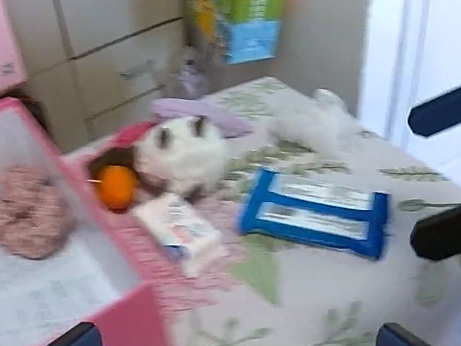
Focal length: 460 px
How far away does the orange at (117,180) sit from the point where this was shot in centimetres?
41.8 centimeters
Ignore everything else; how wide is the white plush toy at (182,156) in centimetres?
8.7 centimeters
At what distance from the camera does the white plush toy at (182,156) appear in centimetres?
40.3 centimeters
